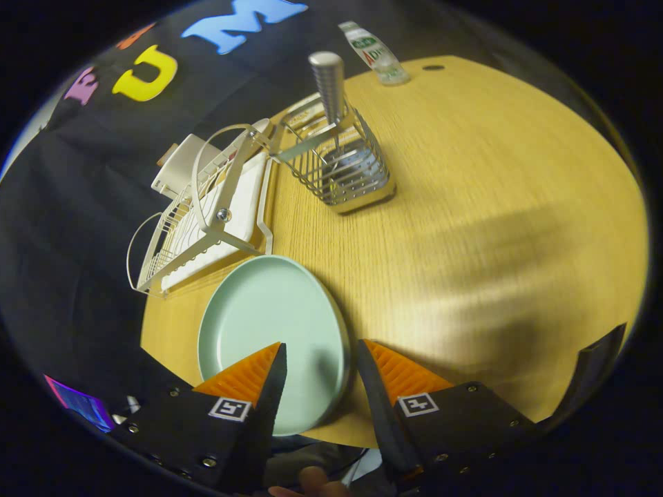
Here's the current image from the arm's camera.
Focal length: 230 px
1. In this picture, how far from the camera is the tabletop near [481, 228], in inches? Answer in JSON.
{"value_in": 5.8}
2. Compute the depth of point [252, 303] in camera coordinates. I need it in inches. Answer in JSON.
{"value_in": 9.2}
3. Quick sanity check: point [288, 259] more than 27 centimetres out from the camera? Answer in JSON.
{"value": false}
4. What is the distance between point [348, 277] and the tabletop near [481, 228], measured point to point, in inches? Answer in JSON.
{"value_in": 4.8}
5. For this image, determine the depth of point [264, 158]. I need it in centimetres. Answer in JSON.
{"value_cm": 35.4}
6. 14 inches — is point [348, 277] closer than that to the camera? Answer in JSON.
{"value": true}
